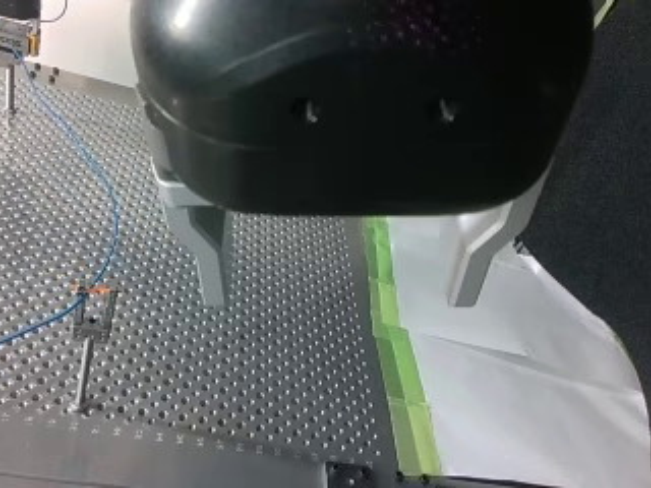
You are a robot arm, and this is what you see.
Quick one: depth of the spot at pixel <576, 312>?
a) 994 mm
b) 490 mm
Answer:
a
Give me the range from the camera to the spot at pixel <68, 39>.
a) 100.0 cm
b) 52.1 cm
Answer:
a
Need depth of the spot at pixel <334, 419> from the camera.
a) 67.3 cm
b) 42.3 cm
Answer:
a
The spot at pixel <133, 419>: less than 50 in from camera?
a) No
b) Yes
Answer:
b
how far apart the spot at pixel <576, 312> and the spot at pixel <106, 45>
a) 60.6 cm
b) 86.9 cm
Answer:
b
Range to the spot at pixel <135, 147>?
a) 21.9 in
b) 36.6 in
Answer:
b
